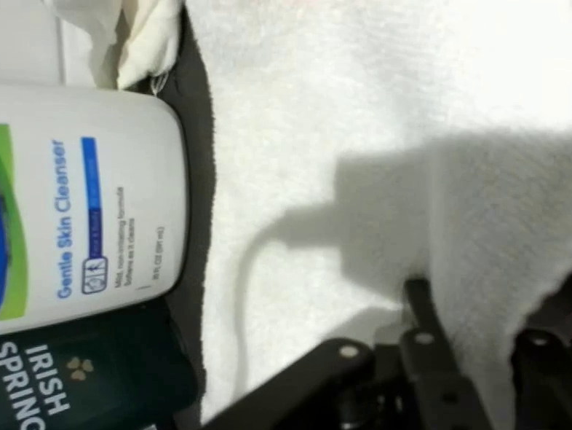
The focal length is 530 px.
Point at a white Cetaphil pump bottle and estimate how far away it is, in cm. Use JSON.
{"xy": [40, 183], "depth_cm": 20.8}
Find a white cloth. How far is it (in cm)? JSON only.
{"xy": [445, 130], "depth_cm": 15.0}
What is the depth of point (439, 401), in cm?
9.6
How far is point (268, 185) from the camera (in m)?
0.20
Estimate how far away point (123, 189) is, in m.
0.23
